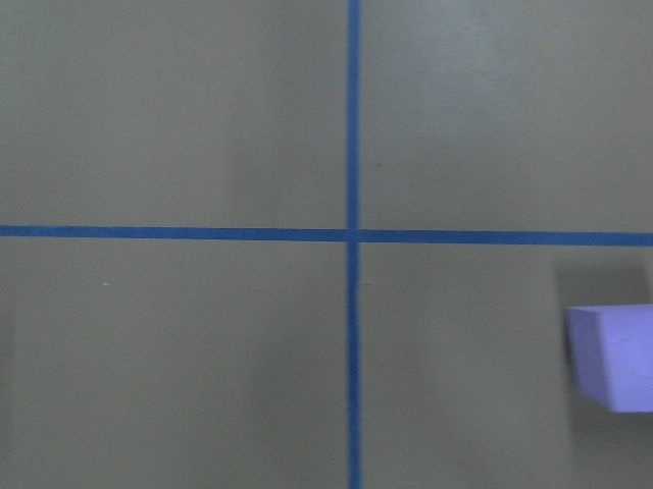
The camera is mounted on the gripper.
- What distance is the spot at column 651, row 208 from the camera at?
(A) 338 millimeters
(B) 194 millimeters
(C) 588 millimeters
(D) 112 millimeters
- A
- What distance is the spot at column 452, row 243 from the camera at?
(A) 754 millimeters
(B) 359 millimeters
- B
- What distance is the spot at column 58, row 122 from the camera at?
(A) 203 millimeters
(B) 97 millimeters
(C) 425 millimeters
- C
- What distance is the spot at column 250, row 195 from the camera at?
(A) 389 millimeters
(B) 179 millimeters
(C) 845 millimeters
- A
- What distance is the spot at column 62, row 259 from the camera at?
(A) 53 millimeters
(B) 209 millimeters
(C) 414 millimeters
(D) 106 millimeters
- C
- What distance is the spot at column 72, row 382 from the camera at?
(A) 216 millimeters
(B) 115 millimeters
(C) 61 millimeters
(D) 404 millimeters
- D
